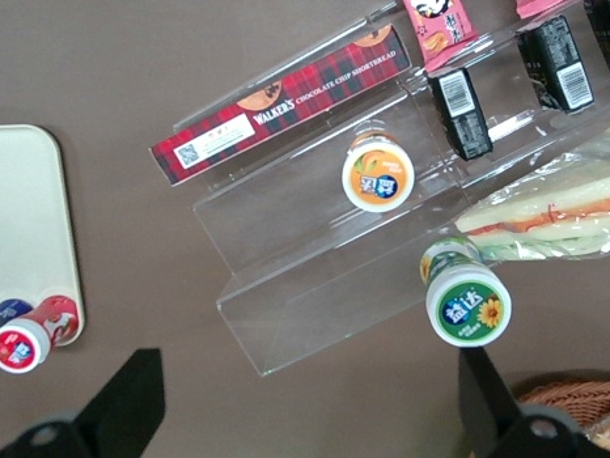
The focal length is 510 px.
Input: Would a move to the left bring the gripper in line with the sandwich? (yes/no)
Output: no
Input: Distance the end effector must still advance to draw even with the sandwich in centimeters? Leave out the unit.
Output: 16.4
